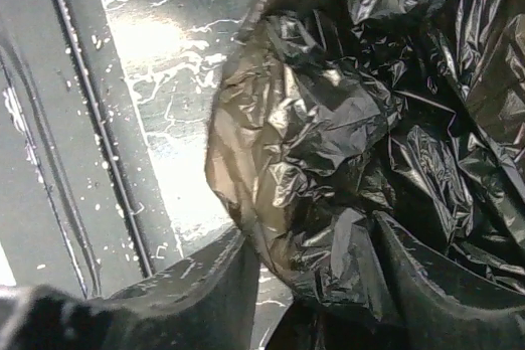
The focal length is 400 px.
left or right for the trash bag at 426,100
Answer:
I'd say right.
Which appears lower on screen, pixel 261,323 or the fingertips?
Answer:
In the picture, pixel 261,323 appears lower than the fingertips.
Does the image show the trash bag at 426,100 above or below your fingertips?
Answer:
The trash bag at 426,100 appears above the fingertips in the image.
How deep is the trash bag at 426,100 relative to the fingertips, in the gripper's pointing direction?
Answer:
Approximately 0.040 metres.
